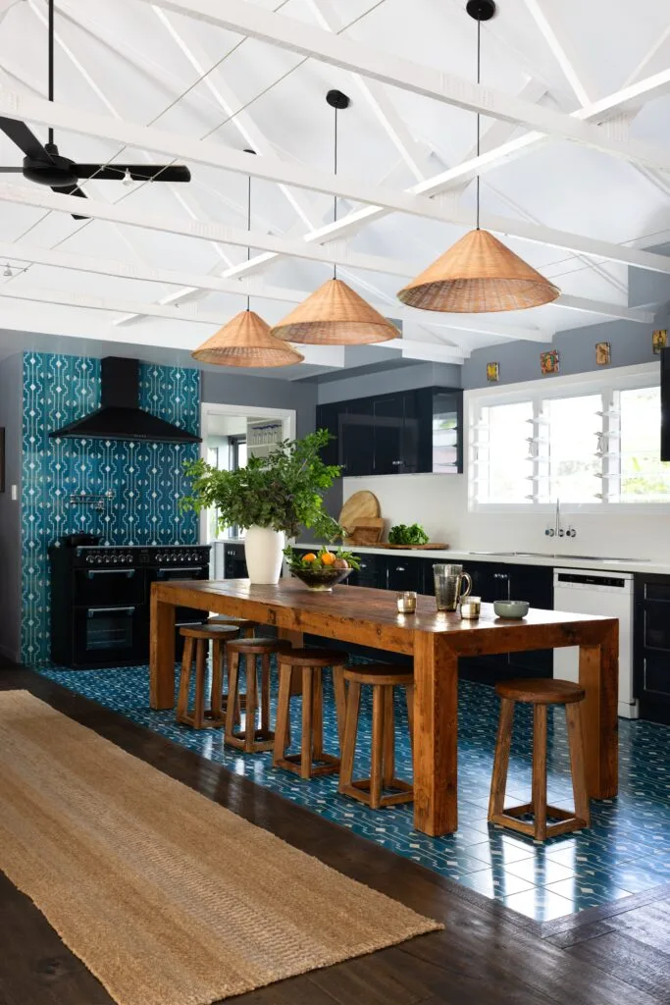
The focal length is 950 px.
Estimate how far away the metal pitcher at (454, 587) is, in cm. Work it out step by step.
Edges: (452, 564), (452, 611)
Physical size ≈ 21.0 cm
Size in the image = 611 − 564 = 47 px
Distance from the camera = focal length × physical size / size in the image = 950 × 21.0 / 47 = 424.5 cm
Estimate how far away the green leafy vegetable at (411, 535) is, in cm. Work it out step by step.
Edges: (388, 536), (428, 535)
Physical size ≈ 34.9 cm
Size in the image = √((428 − 388)² + (536 − 535)²) = 40 px
Distance from the camera = focal length × physical size / size in the image = 950 × 34.9 / 40 = 828.9 cm
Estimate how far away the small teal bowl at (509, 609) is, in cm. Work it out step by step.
Edges: (493, 609), (529, 609)
Physical size ≈ 14.7 cm
Size in the image = 529 − 493 = 36 px
Distance from the camera = focal length × physical size / size in the image = 950 × 14.7 / 36 = 387.9 cm
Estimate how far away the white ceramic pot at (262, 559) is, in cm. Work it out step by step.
Edges: (264, 528), (264, 585)
Physical size ≈ 32.7 cm
Size in the image = 585 − 528 = 57 px
Distance from the camera = focal length × physical size / size in the image = 950 × 32.7 / 57 = 545.0 cm
